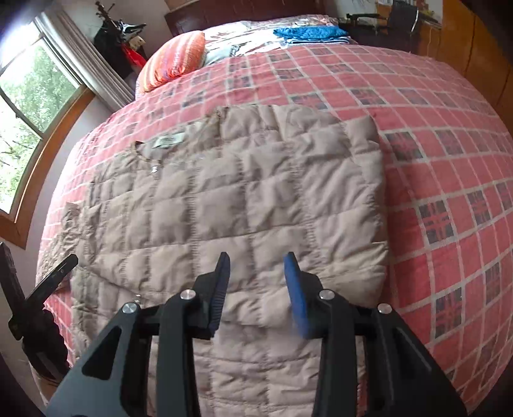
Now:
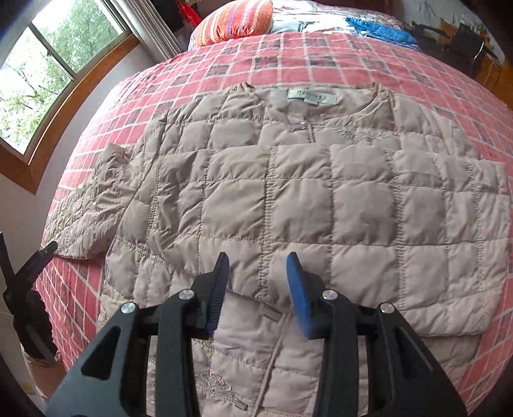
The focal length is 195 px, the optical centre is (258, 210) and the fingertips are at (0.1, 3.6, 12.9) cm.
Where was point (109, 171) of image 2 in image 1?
[67, 223]
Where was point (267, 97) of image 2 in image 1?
[142, 151]
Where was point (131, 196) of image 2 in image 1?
[79, 237]
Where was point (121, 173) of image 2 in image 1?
[73, 223]
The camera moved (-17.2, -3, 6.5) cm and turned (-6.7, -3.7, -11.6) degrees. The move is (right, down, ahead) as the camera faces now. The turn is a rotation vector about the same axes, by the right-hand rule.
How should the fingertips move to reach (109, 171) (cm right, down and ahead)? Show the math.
In image 1: (67, 223)
Lens distortion: too large to triangulate
Depth ≈ 23.2 cm
Right of the camera ≈ -22.9 cm
Down from the camera ≈ -6.0 cm
Offset = (right, down, depth) − fingertips = (-22.9, -6.0, 23.2) − (0.1, 3.6, 12.9) = (-23.0, -9.6, 10.3) cm
Would closing now pinch that exact spot? no
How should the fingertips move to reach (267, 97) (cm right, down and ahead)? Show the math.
In image 1: (142, 151)
Lens distortion: too large to triangulate
Depth ≈ 23.0 cm
Right of the camera ≈ 1.2 cm
Down from the camera ≈ -15.1 cm
Offset = (right, down, depth) − fingertips = (1.2, -15.1, 23.0) − (0.1, 3.6, 12.9) = (1.1, -18.7, 10.1) cm
Would closing now pinch that exact spot? no
